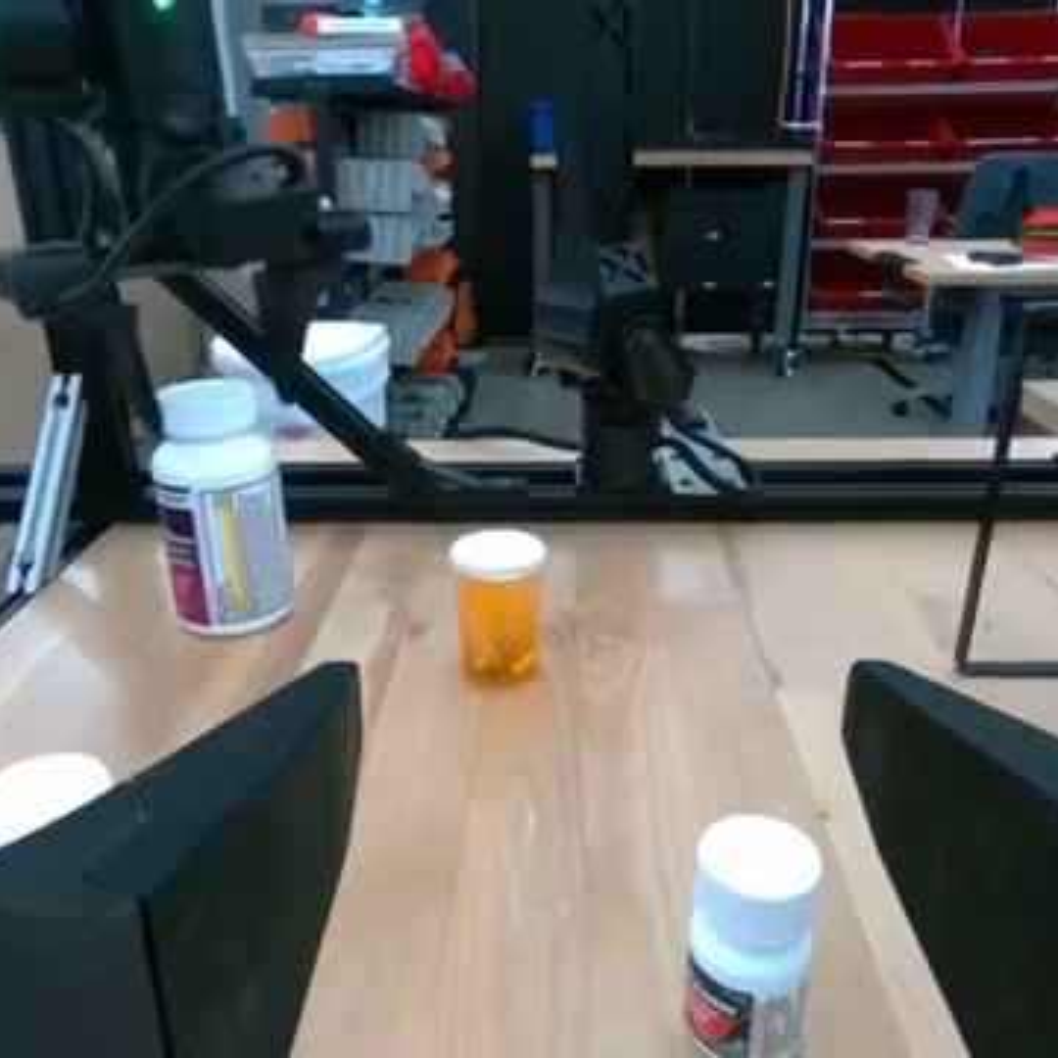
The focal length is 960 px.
If a pointer moved straight across the picture from left to right, would it pass the white-capped medicine bottle at column 216, row 456 before the cap at column 756, row 853? yes
If you set aside whichever of the white-capped medicine bottle at column 216, row 456 and the cap at column 756, row 853 is farther from the camera, is the cap at column 756, row 853 what remains? yes
A vertical line starts at the photo's centre and slides sideways. To reach a side edge without ever crossing the white-capped medicine bottle at column 216, row 456, which way should it slide, left or right? right
Assuming grippers parked at each side edge of the image and the closer one picks things up, will the left gripper pick up the cap at column 756, row 853? no
Treating the image as a 2D array with row 0 at the bottom, is the white-capped medicine bottle at column 216, row 456 in a lower-numbered row than the cap at column 756, row 853? no
Suppose a leash fixed at the camera lets a toy go as far as the white-capped medicine bottle at column 216, row 456 at most. Could the toy get to the cap at column 756, row 853? yes
